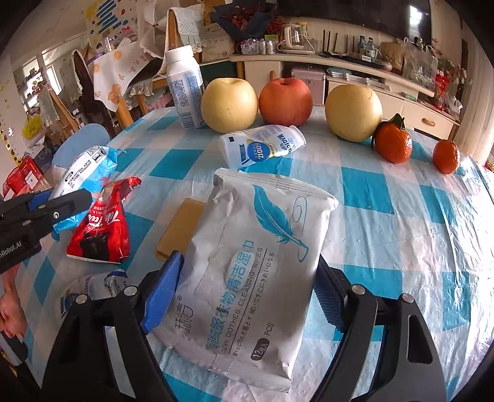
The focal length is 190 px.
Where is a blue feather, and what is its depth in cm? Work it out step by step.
Position in the image: (274, 217)
Edge pixels: (268, 230), (285, 216)
Size in pixels = √((285 - 268)² + (230 - 216)²) = 22 px
Physical size ≈ 1.3 cm
Depth = focal length · physical size / size in pixels = 190 · 1.3 / 22 = 11.2 cm
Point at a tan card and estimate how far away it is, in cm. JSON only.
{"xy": [181, 229], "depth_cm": 15.3}
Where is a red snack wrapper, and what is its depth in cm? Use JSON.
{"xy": [102, 229], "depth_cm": 14.5}
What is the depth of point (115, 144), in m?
0.294
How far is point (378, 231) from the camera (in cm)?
12.9
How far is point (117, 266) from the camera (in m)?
0.135
